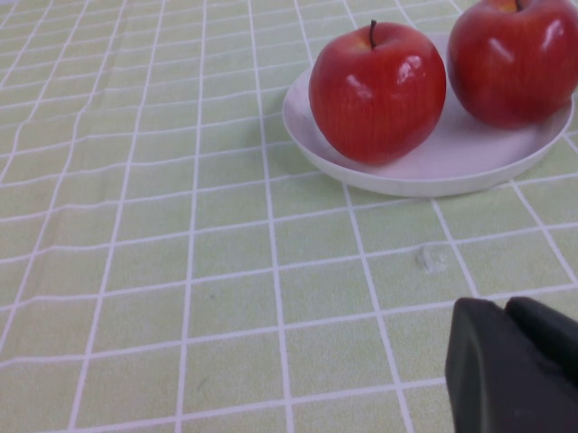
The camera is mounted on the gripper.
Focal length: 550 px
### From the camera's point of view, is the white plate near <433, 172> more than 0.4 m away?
no

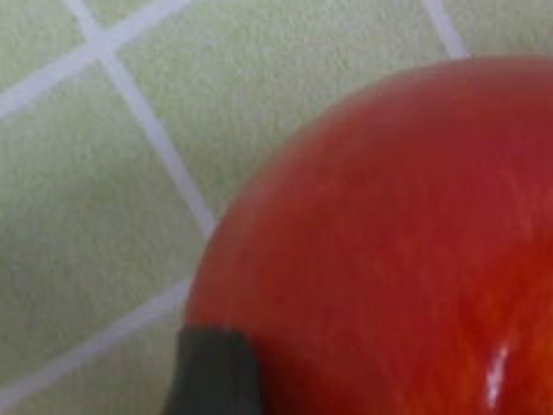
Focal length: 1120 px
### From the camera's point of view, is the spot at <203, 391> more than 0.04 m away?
yes

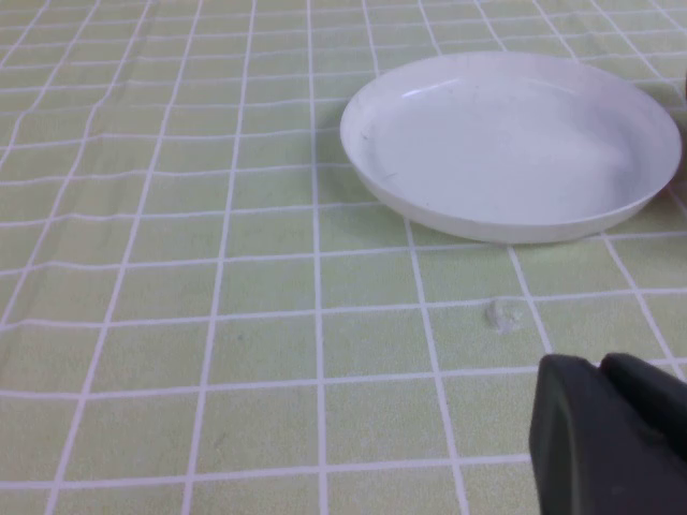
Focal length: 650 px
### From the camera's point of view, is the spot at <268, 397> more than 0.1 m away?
yes

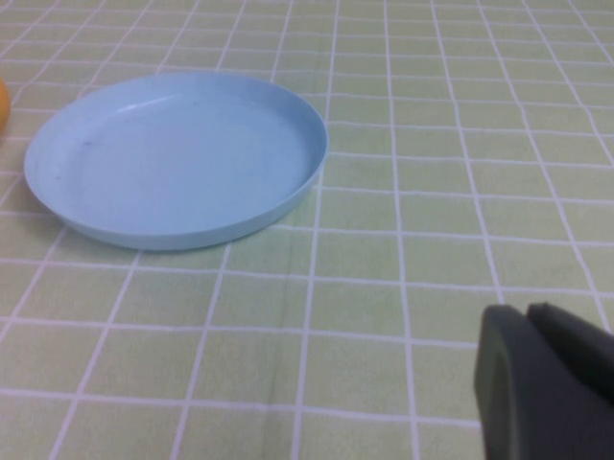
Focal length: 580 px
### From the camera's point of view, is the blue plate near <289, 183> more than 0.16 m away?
yes

